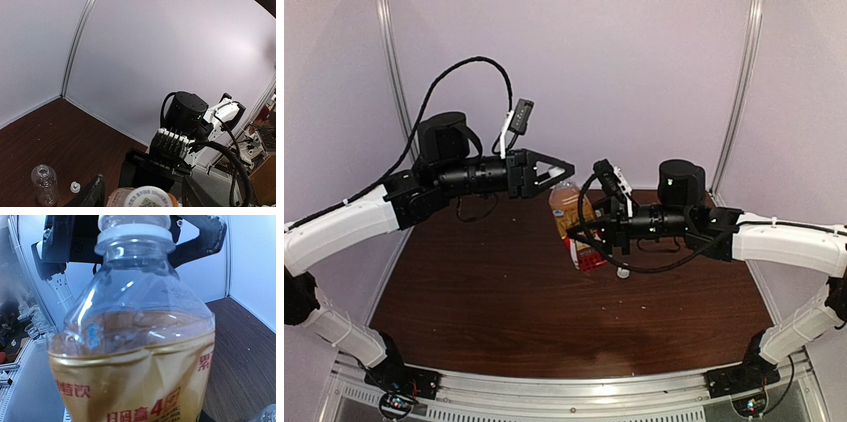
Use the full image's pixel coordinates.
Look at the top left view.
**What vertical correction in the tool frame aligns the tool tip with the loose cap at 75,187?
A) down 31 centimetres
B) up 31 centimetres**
A)

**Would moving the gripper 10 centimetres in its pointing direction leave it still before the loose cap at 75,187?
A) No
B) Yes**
B)

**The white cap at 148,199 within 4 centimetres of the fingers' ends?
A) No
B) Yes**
B)

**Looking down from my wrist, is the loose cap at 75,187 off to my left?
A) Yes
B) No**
A)

